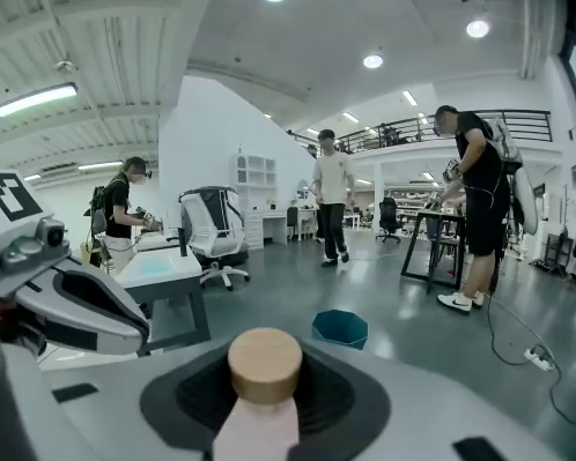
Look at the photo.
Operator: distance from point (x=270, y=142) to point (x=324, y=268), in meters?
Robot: 3.31 m
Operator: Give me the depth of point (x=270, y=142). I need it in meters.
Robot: 4.09 m
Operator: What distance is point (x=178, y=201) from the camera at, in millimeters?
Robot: 2207 mm
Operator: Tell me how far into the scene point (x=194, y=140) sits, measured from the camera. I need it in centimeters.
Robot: 272 cm
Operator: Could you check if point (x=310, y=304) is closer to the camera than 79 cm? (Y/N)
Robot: N
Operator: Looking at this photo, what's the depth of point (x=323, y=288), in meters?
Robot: 1.70 m
